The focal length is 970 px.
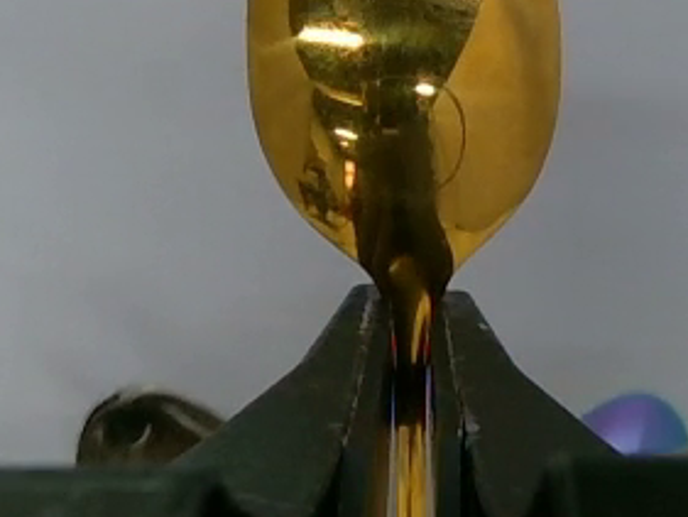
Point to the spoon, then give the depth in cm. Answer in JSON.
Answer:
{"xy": [405, 8], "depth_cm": 11.9}

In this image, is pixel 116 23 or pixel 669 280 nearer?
pixel 116 23

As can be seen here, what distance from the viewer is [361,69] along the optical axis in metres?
0.121

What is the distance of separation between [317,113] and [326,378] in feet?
0.119

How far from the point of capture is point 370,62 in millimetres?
120

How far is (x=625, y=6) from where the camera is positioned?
0.697ft

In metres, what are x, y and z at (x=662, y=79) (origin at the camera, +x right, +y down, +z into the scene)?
(0.076, -0.042, 0.223)

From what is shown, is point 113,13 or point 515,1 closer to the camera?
point 515,1

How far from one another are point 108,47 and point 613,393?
0.603 feet

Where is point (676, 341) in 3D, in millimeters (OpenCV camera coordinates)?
(99, 25, 282)

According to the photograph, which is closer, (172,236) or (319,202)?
(319,202)

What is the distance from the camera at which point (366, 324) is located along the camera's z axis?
0.404 feet

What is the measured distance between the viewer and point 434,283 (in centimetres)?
12.9

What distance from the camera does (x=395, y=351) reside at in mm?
127

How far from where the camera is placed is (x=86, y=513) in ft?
0.121

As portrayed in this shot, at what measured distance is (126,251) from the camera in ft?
0.991

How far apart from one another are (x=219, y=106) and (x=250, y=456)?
183mm

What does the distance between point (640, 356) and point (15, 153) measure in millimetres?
194
